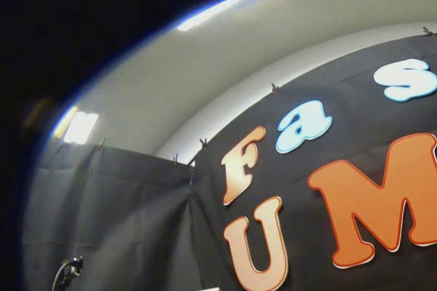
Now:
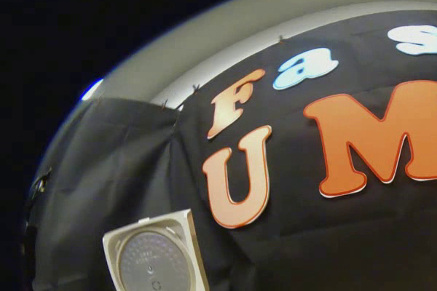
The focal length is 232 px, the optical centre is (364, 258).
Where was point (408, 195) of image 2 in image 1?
[415, 258]
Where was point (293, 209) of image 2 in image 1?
[312, 278]
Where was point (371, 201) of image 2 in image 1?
[381, 268]
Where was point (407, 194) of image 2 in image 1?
[414, 258]
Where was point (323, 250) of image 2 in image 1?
out of view
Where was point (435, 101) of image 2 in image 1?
[429, 157]
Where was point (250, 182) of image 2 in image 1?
[270, 253]
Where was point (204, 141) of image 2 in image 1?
[221, 207]
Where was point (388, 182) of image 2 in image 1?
[394, 250]
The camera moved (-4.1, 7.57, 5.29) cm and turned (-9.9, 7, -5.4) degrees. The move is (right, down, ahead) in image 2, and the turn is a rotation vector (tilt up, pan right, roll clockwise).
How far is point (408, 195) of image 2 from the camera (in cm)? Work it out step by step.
In image 1: (415, 258)
Lens distortion: too large to triangulate
Depth ≈ 50.0 cm
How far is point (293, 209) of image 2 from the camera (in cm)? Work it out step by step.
In image 1: (312, 278)
Lens distortion: too large to triangulate
Depth ≈ 56.7 cm
